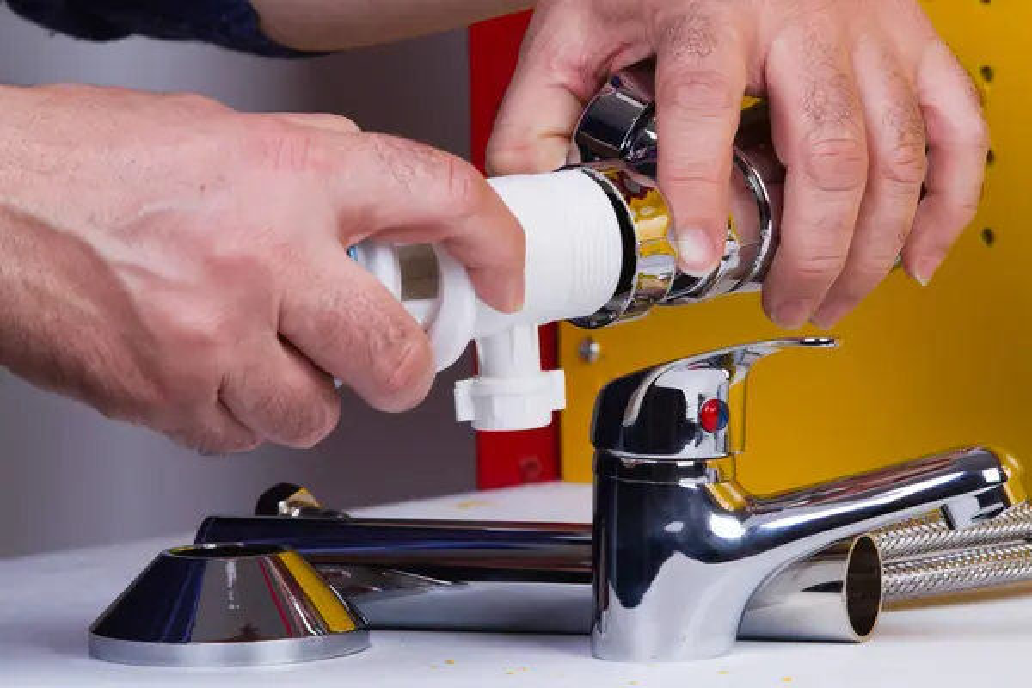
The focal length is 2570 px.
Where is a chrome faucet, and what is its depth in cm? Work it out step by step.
Pixel: (723, 527)
Endpoints: (592, 534), (1008, 458)
Size in the image = √((1008 − 592)² + (534 − 458)²) = 423 px
Real size ≈ 14.4 cm
Depth = focal length × real size / size in the image = 2570 × 14.4 / 423 = 87.5 cm
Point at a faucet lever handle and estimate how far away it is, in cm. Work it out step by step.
Pixel: (685, 403)
Endpoints: (592, 442), (838, 341)
Size in the image = √((838 − 592)² + (442 − 341)²) = 266 px
Real size ≈ 9.0 cm
Depth = focal length × real size / size in the image = 2570 × 9.0 / 266 = 87.0 cm
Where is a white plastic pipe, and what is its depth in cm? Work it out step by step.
Pixel: (551, 298)
Endpoints: (458, 418), (589, 178)
Size in the image = √((589 − 458)² + (418 − 178)²) = 273 px
Real size ≈ 9.1 cm
Depth = focal length × real size / size in the image = 2570 × 9.1 / 273 = 85.7 cm
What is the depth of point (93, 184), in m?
0.794
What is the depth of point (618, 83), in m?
1.032
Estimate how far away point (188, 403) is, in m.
0.812
